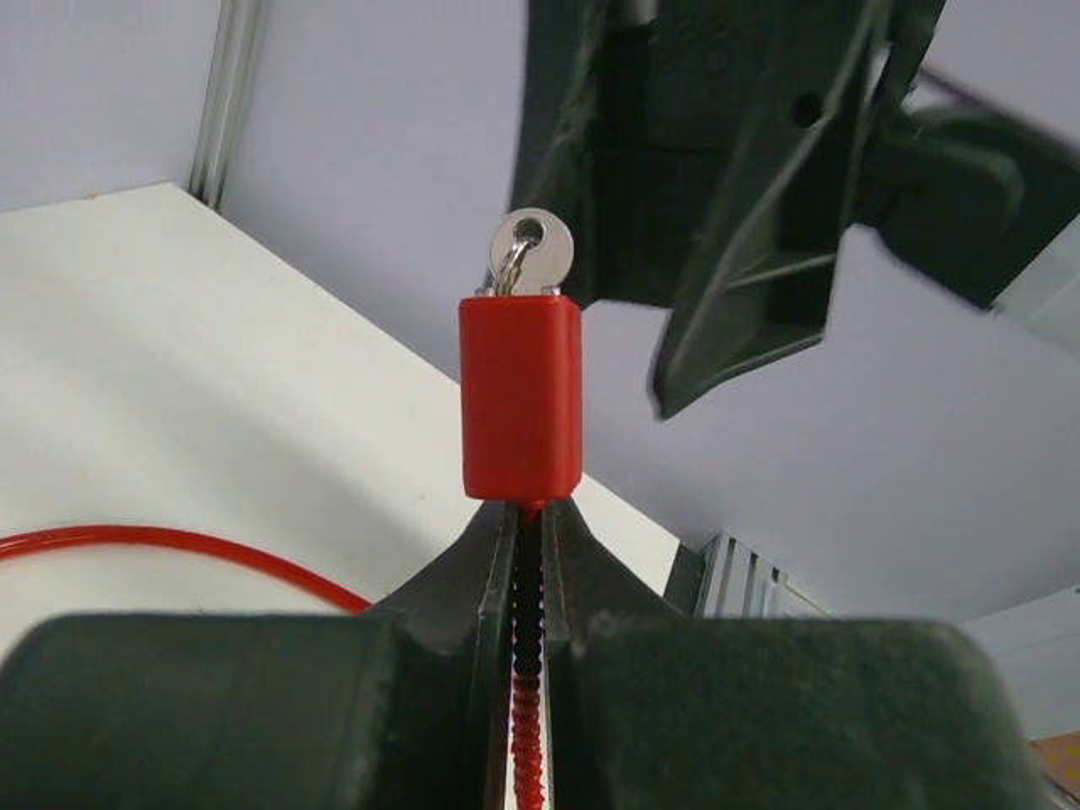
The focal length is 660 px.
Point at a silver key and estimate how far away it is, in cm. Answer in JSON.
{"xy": [530, 253], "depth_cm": 10.5}
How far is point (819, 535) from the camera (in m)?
0.717
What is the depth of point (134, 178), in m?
0.694
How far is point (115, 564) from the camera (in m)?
0.417
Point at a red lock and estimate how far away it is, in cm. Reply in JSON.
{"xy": [518, 338], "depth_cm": 9.5}
